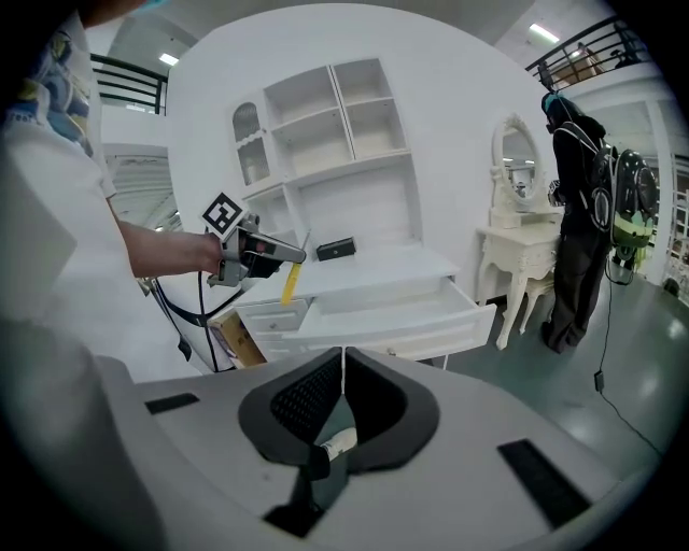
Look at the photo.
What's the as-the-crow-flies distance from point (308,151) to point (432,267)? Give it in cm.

101.5 centimetres

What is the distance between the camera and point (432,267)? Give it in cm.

59.1 centimetres

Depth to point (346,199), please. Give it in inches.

38.9 inches

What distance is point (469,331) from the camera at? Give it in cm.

36.4 centimetres

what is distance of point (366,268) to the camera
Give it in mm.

730 millimetres

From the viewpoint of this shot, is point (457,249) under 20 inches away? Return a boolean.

false

